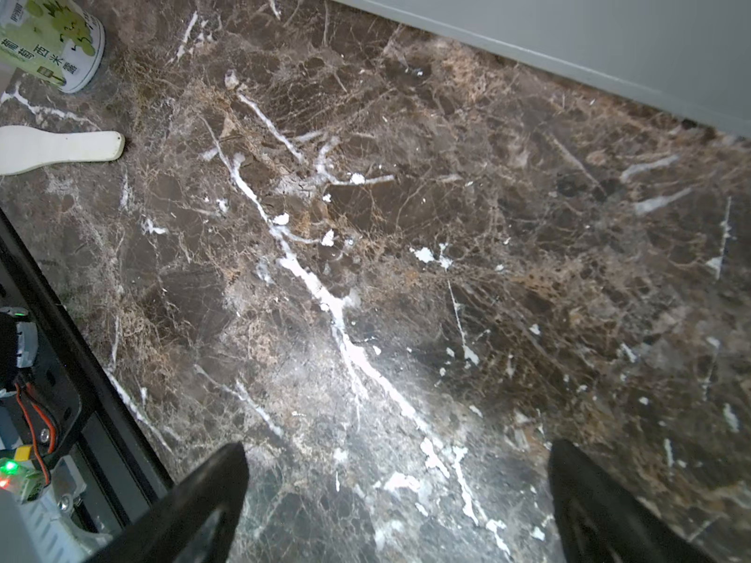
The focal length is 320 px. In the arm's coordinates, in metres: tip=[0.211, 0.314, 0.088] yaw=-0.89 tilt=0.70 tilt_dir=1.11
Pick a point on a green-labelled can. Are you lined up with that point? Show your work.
Green-labelled can: pixel (45, 36)
Going straight down, the gripper lands at: (441, 403)
Offset right in the picture ~ -0.318 m
Offset up in the picture ~ 0.265 m
Picture right, in the arm's axes = (cos(yaw), sin(yaw)) = (cos(-0.89), sin(-0.89)) = (0.629, -0.777)
Picture up, in the arm's axes = (-sin(yaw), cos(yaw)) = (0.777, 0.629)
Move = offset right * picture right + offset up * picture up = -0.318 * (0.629, -0.777) + 0.265 * (0.777, 0.629) = (0.006, 0.414) m
Goal = tip + move = (0.211, 0.314) + (0.006, 0.414) = (0.217, 0.728) m
Length of the move = sqrt(0.006**2 + 0.414**2) = 0.414 m
Lined up (within 0.02 m)? 0.414 >= 0.02, so no
